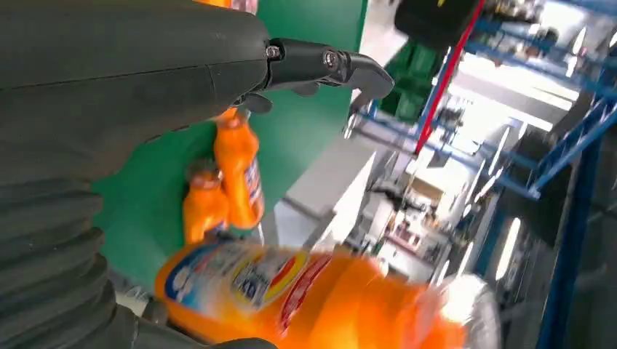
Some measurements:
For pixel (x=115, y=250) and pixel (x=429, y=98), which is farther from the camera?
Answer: pixel (x=429, y=98)
